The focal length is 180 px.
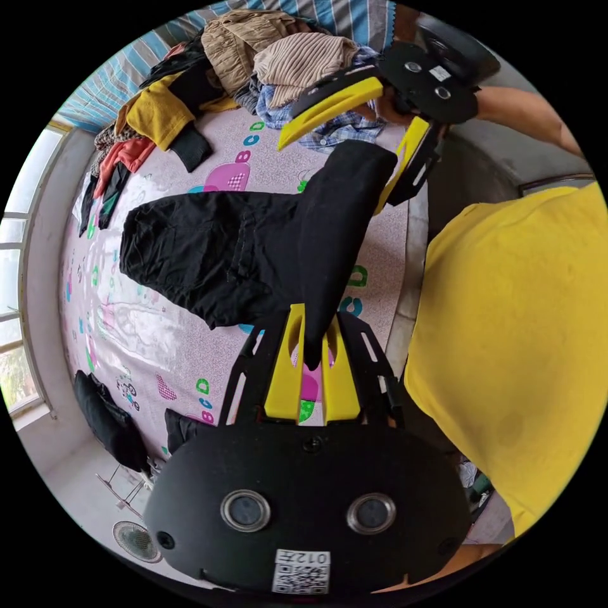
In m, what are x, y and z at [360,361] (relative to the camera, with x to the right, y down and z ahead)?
(0.026, 0.025, 0.081)

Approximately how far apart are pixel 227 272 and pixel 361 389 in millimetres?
295

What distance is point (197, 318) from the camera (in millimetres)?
328

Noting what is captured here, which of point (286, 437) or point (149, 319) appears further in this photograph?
point (149, 319)

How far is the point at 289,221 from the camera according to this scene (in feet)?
0.909

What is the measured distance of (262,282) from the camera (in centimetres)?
29.2

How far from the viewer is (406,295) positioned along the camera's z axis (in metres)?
0.281

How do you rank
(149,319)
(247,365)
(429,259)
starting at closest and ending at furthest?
(247,365) → (429,259) → (149,319)

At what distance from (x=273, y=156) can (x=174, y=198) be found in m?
0.230

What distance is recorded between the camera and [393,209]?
0.875 ft

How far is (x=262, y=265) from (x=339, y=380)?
25.1cm

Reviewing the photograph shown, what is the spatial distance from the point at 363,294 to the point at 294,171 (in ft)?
0.867

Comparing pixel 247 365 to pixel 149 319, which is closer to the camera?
pixel 247 365

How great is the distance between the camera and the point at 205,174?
0.294 metres

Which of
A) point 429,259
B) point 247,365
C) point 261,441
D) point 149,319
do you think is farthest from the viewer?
point 149,319

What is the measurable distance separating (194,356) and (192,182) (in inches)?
15.74

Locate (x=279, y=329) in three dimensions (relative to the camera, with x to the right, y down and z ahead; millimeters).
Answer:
(-15, 11, 99)

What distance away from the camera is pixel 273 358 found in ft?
0.273

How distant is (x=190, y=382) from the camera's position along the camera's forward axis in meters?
0.347

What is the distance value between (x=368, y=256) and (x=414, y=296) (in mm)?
108

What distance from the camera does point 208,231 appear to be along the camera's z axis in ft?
0.922

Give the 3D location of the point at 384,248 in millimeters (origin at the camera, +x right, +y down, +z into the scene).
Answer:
(132, -103, 274)

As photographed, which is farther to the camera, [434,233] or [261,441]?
[434,233]
